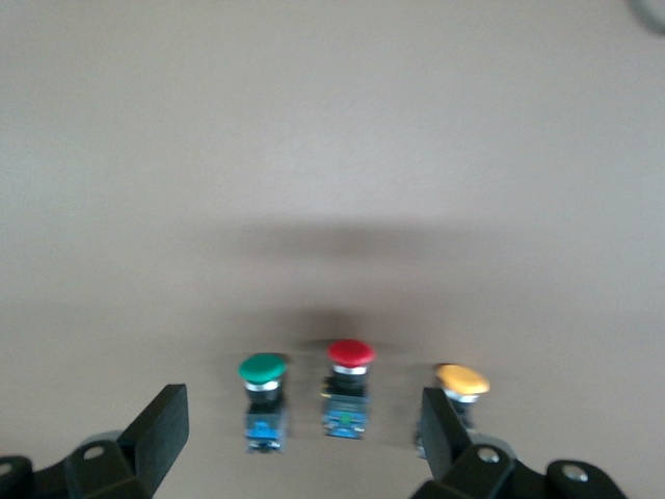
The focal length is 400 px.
Centering the claw on the green button at <263, 401> means moving it 4.8cm to the left and 8.8cm down.
Measured along the approach axis, the fingertips are short of the green button at <263, 401> by 16.7cm.
